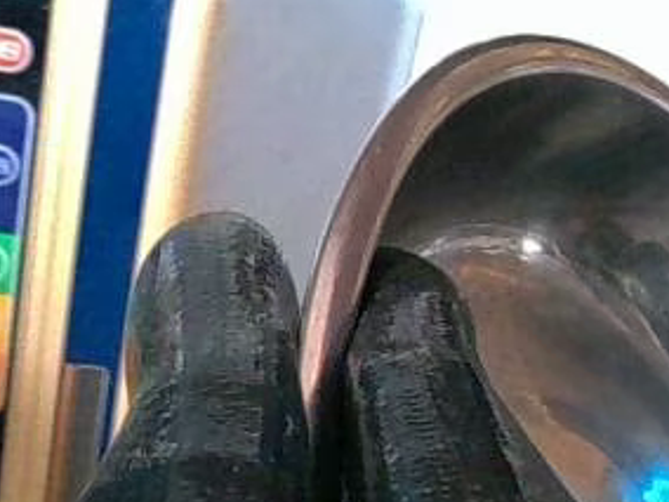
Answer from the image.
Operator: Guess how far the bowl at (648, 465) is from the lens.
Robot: Somewhere near 0.208 m.
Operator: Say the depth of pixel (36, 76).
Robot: It's about 0.271 m away.
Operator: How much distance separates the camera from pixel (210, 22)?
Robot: Maybe 0.281 m.
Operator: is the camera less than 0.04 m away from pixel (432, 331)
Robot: no
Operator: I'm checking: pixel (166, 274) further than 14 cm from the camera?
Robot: no
